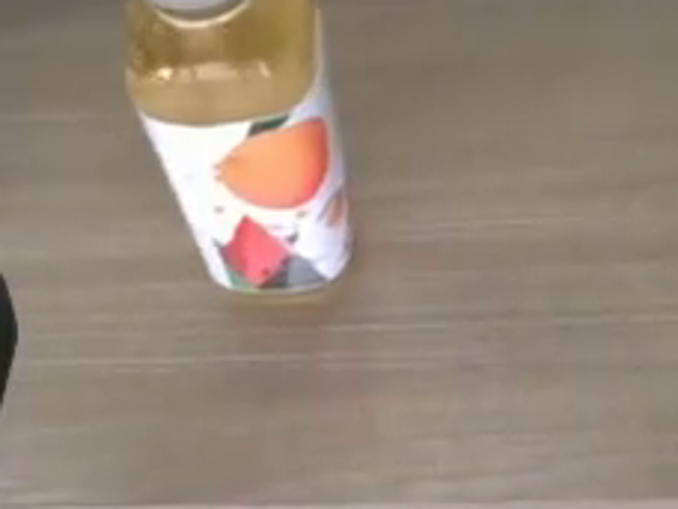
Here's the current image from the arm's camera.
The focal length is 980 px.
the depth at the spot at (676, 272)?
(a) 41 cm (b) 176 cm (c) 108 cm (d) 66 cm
a

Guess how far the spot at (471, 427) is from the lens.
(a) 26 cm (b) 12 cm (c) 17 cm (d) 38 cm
d

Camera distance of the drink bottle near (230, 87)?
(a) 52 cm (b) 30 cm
b

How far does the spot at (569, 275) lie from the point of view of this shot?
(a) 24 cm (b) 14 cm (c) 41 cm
c

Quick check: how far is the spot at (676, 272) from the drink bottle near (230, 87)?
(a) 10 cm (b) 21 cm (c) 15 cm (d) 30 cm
b

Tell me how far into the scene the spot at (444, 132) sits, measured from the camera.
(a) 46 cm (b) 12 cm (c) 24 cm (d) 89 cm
a

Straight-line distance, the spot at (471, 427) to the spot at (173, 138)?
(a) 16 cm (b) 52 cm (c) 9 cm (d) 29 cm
a

